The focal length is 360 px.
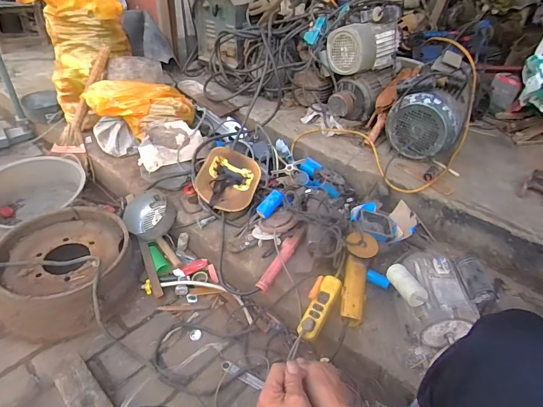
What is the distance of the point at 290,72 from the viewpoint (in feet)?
5.553

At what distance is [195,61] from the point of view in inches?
79.82

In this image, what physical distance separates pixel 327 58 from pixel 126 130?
36.95 inches

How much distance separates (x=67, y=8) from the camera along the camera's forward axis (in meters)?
1.538

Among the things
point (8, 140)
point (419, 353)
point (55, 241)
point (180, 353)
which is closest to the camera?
point (419, 353)

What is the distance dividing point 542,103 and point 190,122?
5.306 ft

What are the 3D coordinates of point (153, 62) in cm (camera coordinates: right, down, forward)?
(-54.5, -65.9, 169.8)

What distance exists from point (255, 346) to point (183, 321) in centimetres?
25.1

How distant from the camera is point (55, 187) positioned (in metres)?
1.628

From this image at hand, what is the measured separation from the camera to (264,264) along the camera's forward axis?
120.1 centimetres

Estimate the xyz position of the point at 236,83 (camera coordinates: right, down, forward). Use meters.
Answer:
(-0.175, -0.611, 1.845)

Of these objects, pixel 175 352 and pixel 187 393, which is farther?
pixel 175 352

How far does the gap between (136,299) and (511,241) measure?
1229 millimetres

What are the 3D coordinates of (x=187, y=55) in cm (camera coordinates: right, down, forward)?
(-47.6, -83.8, 205.9)

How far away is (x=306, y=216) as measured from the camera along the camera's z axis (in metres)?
1.155

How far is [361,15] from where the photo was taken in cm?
152.8

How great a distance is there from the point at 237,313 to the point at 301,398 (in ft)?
2.427

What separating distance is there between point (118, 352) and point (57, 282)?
300mm

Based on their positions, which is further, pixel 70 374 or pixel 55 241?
pixel 55 241

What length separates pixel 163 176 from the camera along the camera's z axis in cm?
142.0

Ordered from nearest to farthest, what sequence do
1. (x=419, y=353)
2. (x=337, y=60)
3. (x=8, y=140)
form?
1. (x=419, y=353)
2. (x=337, y=60)
3. (x=8, y=140)

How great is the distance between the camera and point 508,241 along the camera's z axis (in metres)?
1.098
